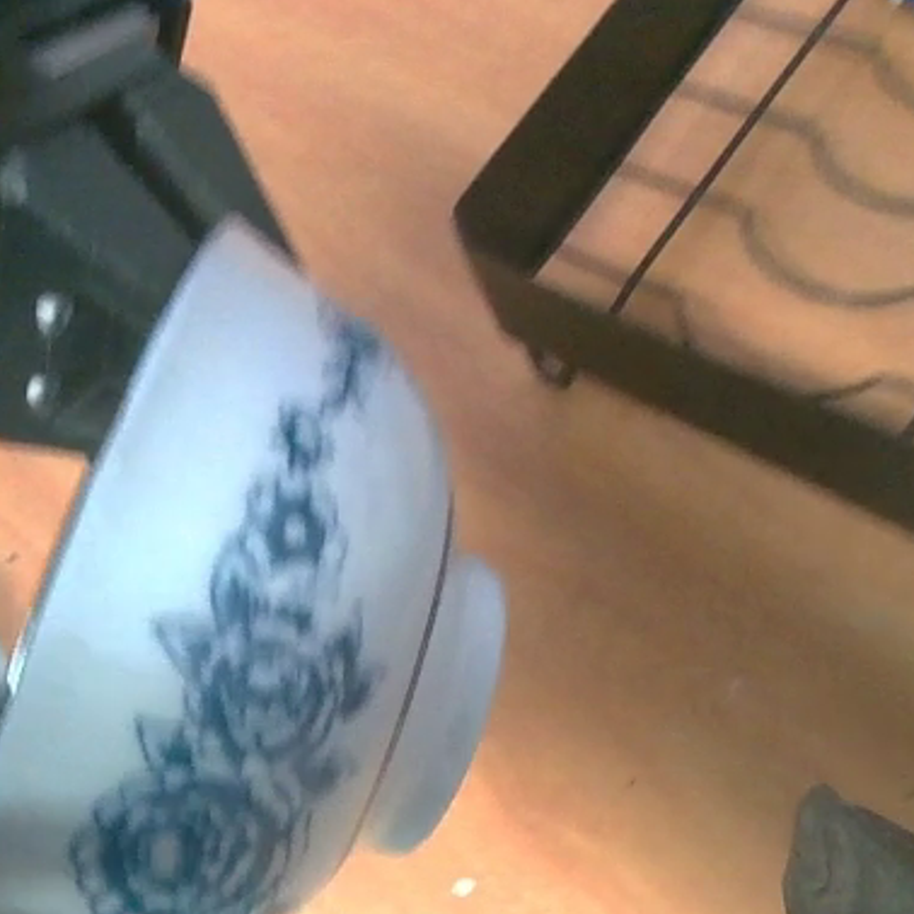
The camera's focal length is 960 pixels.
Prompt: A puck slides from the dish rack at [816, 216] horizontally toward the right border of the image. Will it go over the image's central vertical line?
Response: No.

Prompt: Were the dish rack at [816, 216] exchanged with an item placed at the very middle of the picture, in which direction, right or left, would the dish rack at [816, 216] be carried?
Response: Left.

